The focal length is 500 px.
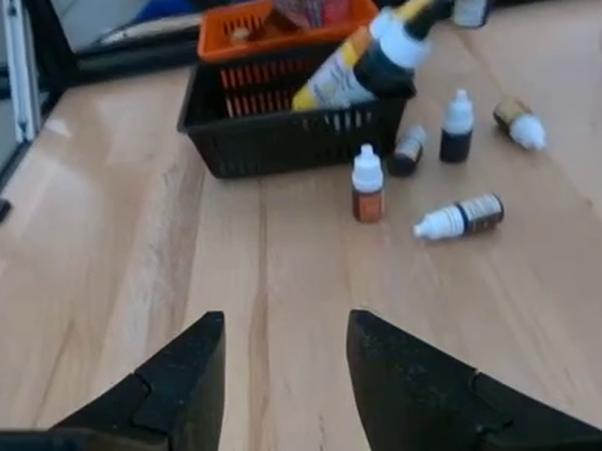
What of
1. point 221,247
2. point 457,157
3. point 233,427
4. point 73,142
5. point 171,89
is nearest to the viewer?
point 233,427

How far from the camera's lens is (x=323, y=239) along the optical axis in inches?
12.35

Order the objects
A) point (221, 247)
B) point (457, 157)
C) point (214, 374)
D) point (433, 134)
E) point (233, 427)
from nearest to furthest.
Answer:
point (214, 374), point (233, 427), point (221, 247), point (457, 157), point (433, 134)

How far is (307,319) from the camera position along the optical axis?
0.882 ft

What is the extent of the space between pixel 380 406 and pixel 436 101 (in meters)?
0.37

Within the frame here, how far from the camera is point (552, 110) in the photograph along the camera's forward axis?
1.289ft

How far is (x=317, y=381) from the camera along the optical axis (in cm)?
23.9

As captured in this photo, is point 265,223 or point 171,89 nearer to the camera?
point 265,223

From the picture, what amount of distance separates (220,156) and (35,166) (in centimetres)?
20.7

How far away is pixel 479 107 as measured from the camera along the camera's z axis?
408 millimetres

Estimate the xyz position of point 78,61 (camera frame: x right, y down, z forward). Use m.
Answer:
(-0.262, -0.193, 0.561)

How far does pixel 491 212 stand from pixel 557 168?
3.27 inches

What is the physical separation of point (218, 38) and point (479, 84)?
236mm

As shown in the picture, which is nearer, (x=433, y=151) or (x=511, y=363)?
(x=511, y=363)

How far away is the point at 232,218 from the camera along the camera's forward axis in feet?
1.12

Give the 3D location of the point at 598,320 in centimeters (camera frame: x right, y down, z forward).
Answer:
(13.9, 4.5, 25.0)

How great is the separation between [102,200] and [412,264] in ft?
0.79

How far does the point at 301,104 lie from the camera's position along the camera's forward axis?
1.295ft

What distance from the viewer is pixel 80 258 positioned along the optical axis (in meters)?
0.33

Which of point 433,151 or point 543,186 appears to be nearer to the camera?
point 543,186

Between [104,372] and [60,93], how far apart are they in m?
0.42

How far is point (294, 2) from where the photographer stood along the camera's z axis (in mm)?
434

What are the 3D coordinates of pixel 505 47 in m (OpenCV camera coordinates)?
(0.181, -0.159, 0.479)
